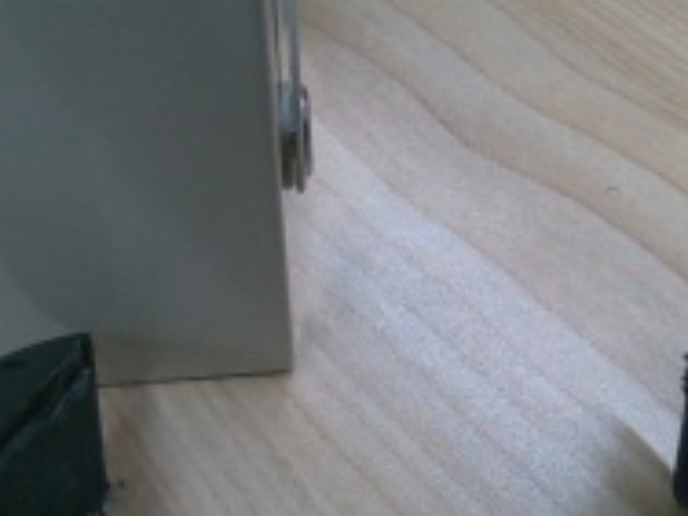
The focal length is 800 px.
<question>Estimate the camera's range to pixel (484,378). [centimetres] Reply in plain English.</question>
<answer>In camera coordinates, pixel (484,378) has a depth of 11.0 centimetres.</answer>
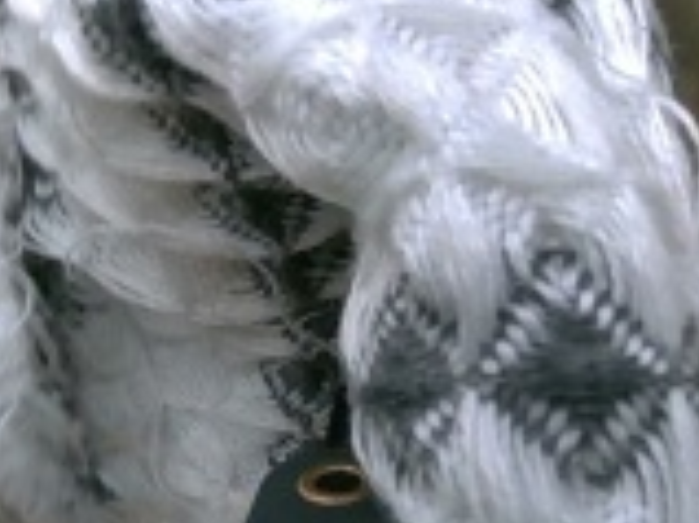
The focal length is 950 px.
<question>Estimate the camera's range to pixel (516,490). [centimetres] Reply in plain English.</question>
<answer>In camera coordinates, pixel (516,490) has a depth of 6.6 centimetres.</answer>
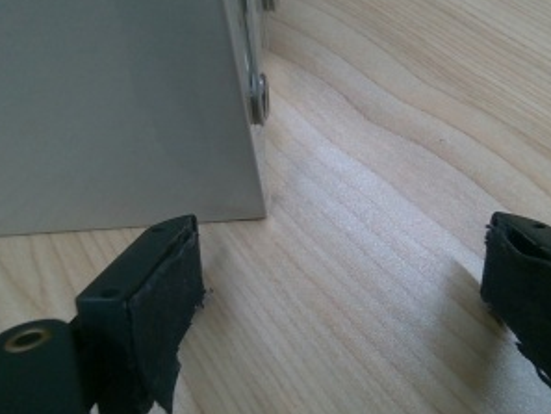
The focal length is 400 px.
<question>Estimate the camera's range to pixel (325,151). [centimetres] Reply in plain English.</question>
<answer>In camera coordinates, pixel (325,151) has a depth of 12.5 centimetres.</answer>
